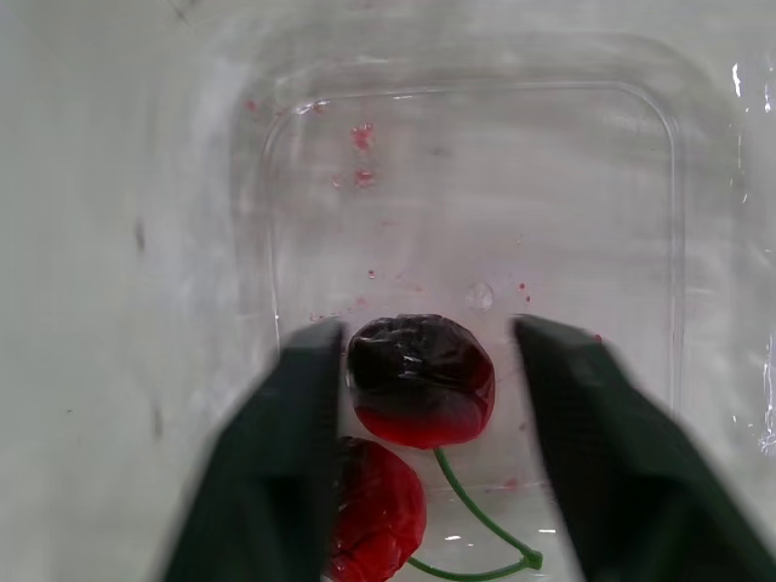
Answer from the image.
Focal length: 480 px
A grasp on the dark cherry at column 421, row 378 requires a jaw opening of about 2.9 cm.
